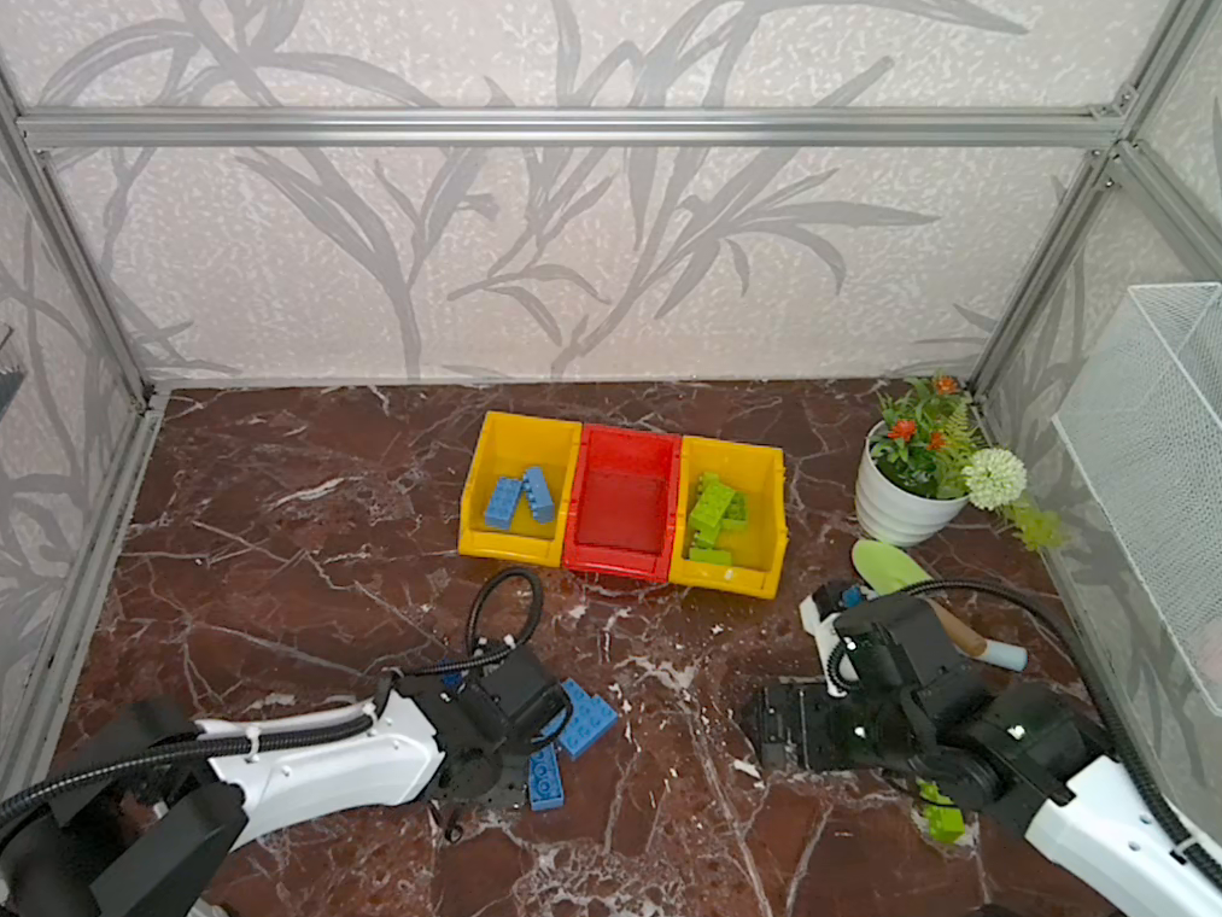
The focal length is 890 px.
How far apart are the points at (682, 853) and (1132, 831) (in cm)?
43.5
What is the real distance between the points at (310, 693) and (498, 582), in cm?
27.4
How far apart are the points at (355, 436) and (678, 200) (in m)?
0.509
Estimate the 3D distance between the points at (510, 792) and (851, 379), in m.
0.781
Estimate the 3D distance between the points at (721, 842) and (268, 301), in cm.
83.8
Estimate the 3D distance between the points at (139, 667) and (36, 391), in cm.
35.1
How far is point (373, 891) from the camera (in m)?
0.820
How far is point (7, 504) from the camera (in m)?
0.984
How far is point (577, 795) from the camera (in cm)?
87.8
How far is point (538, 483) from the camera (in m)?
1.090
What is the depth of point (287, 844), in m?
0.847
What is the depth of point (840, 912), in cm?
80.8
